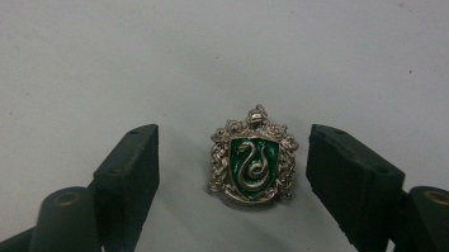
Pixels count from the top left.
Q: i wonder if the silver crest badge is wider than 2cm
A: yes
